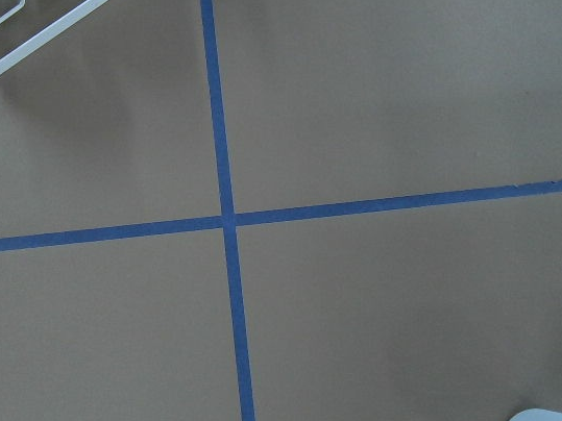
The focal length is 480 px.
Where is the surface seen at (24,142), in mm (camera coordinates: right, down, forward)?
(-205, -55, 379)

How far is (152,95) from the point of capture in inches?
15.38

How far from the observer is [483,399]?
1.240 ft

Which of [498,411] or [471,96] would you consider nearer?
[498,411]

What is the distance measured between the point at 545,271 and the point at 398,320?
12.5 cm

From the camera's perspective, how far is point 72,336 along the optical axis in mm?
363

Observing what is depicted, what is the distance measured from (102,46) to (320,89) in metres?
0.183

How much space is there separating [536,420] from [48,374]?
357 millimetres

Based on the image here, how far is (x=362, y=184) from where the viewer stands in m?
0.393

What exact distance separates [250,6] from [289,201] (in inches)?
6.63

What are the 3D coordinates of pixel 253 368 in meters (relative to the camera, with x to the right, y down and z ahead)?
(-0.021, 0.120, 0.369)

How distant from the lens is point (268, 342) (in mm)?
373

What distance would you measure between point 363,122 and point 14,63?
0.288 m

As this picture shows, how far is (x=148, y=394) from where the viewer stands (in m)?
0.362

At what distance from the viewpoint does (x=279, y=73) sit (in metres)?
0.401

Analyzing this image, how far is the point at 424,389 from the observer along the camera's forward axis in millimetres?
376

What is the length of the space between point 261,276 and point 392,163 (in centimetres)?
14.0

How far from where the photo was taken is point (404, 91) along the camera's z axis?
40.6 centimetres

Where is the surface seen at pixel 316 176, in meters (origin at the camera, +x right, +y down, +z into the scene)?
(0.028, -0.027, 0.392)

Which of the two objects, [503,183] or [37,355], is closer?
[37,355]

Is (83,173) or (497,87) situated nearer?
(83,173)
